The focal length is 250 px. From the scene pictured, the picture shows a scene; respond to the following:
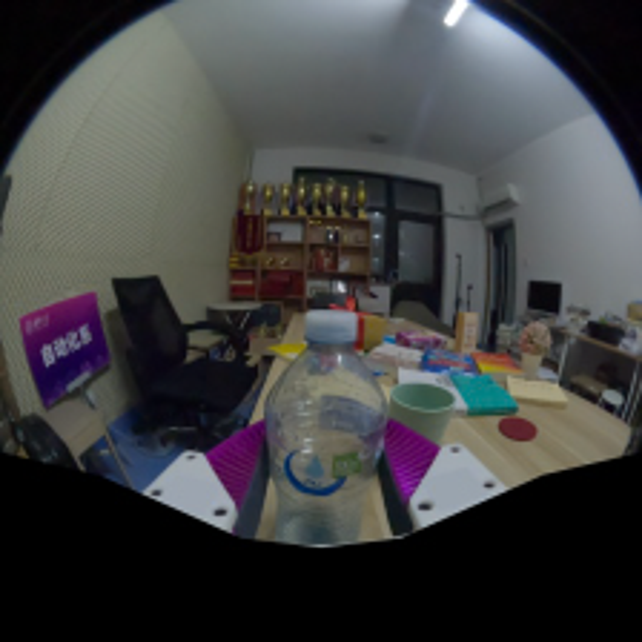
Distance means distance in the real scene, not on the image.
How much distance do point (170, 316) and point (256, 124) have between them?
2745mm

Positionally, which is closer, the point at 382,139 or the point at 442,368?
the point at 442,368

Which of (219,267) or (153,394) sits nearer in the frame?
(153,394)

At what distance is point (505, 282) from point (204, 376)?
4078 mm

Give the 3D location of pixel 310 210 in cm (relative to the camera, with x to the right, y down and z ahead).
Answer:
(-15.8, -147.9, 318.0)

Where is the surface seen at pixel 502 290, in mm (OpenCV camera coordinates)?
(2891, -460, 3221)

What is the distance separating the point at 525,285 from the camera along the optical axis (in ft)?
8.121

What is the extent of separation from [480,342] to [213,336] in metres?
4.106

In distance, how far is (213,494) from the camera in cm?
6.6

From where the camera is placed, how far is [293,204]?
3181mm

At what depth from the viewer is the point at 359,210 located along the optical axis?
318.8 cm

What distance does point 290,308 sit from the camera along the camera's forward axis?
340.6 centimetres

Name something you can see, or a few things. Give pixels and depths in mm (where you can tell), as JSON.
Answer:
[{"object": "orange box", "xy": [471, 333], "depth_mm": 818}, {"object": "dark red round coaster", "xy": [517, 428], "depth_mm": 314}, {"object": "wooden table", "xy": [545, 439]}, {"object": "clear plastic bottle", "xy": [325, 431]}, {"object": "white cap", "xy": [331, 331], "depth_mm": 108}, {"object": "ceiling strip light", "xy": [457, 12]}]

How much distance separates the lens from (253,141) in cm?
286.9

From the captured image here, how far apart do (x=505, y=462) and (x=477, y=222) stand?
4.416 meters

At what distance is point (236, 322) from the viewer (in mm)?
2731

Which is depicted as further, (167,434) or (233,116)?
(233,116)

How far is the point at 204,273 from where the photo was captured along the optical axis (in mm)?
2412
